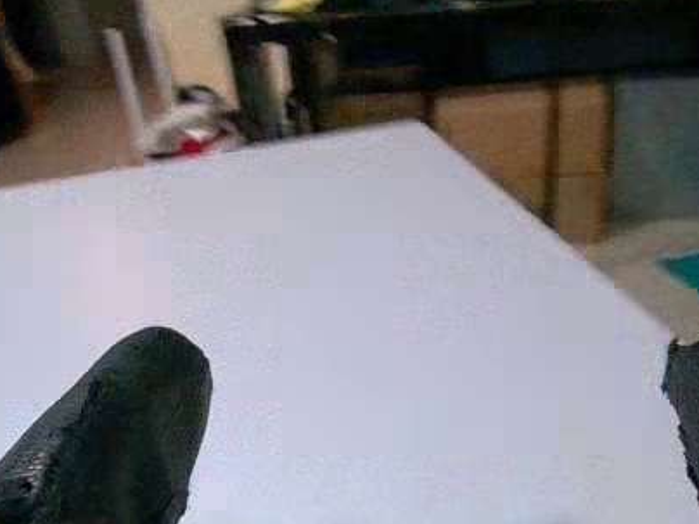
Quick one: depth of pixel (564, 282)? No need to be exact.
Approximately 39 cm.

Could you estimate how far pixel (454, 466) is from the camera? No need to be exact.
Approximately 27 cm.

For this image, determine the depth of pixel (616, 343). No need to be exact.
Approximately 33 cm.

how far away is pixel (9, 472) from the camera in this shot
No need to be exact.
Approximately 6 cm.

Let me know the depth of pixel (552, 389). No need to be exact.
Approximately 30 cm.

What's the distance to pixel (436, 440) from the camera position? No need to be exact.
Approximately 28 cm.

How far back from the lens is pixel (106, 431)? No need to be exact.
Approximately 7 cm.

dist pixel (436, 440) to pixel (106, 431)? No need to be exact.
Approximately 23 cm.

